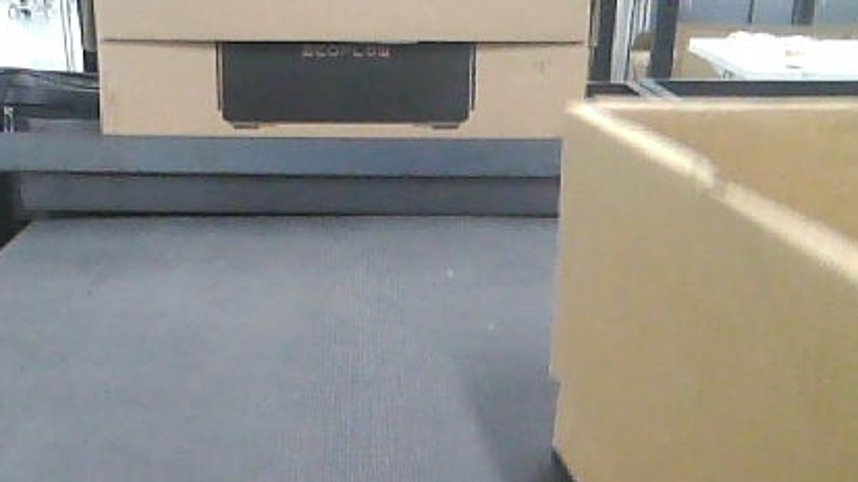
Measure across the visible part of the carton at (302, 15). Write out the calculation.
True size: about 47.4 cm
Endpoints: (96, 15), (588, 15)
Apparent size = 588 - 96 = 492 px
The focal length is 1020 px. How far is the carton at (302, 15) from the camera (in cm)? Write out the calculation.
Distance from the camera = focal length * true size / apparent size = 1020 * 47.4 / 492 = 98.3 cm
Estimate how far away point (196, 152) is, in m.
1.01
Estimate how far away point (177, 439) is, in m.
0.61
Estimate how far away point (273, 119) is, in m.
1.02
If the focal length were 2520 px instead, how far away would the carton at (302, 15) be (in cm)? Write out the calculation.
Distance from the camera = focal length * true size / apparent size = 2520 * 47.4 / 492 = 242.8 cm
